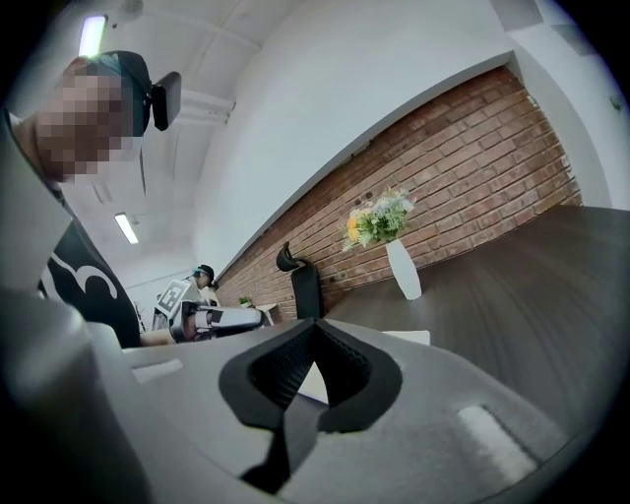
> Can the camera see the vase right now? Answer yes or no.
yes
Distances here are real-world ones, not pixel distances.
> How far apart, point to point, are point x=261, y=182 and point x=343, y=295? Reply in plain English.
Just about 0.992 m.
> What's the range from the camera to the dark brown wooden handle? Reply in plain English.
There isn't a dark brown wooden handle in this view.
